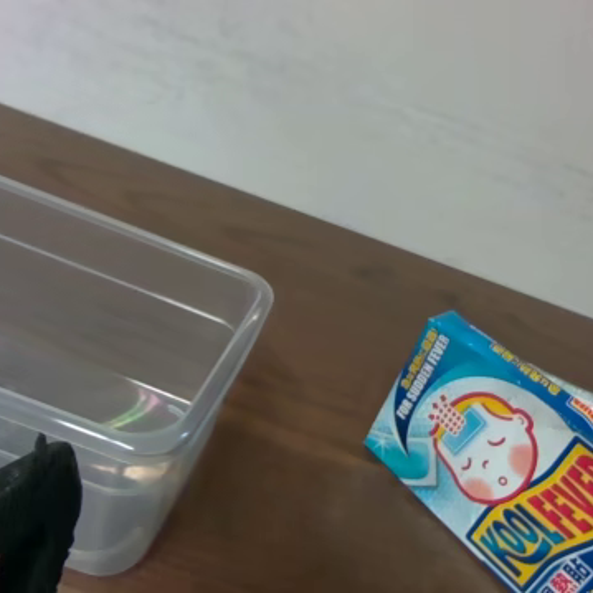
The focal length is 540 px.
Question: Which way, left or right, is the correct direction to pan the camera to centre the container at column 23, row 321?
Answer: left

Question: Should someone push the blue package leftward, as the camera sees it, to bring it within the gripper's reach?
Answer: yes

